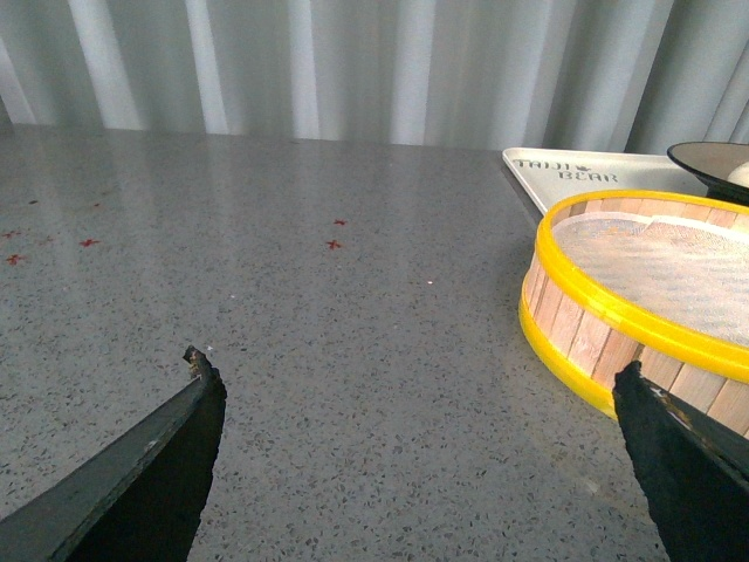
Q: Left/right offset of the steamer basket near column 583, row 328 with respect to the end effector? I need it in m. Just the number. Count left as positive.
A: -0.104
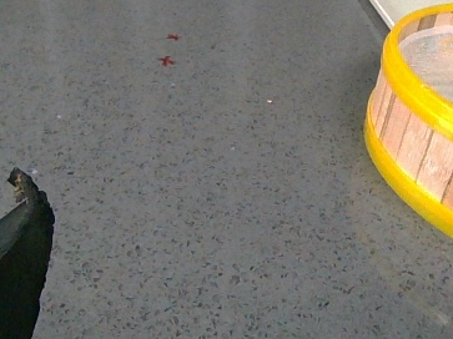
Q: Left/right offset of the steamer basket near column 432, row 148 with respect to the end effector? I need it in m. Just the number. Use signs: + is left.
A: -0.103
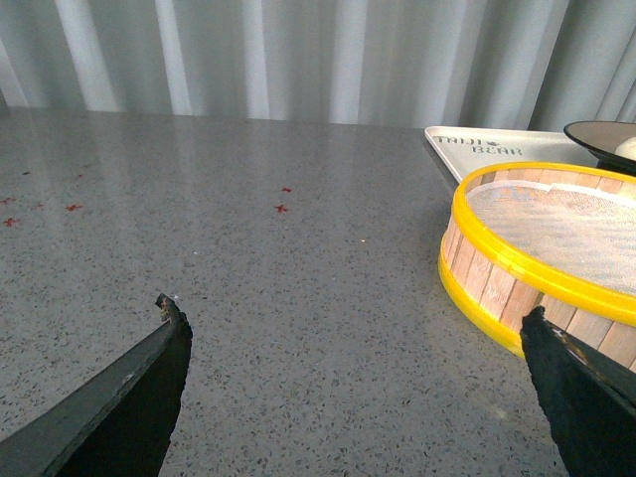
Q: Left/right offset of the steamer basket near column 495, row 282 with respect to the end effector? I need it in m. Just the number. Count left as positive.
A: -0.104
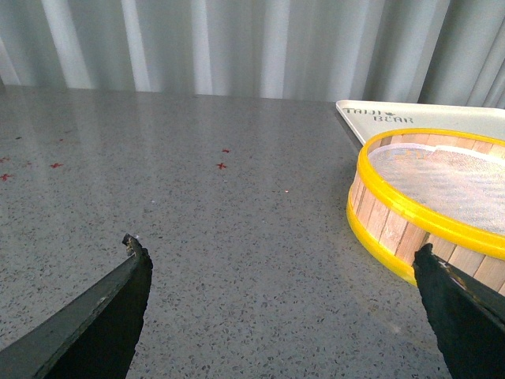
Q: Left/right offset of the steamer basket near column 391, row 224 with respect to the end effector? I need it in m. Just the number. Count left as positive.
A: -0.103
